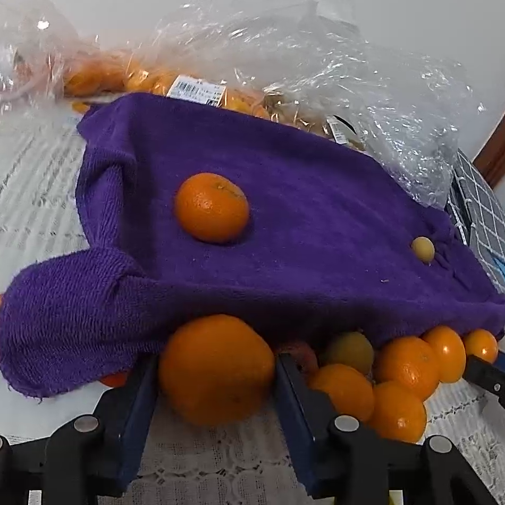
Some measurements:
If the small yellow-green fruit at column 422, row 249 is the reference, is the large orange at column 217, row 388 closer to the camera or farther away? Closer
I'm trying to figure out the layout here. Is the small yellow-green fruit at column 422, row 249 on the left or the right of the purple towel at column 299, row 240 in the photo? Right
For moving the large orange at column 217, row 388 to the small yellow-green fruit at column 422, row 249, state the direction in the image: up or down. Up
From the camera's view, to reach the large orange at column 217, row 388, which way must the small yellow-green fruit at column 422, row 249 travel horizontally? Left
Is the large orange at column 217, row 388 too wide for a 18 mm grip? Yep
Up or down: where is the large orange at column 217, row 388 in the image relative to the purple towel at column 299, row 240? Down
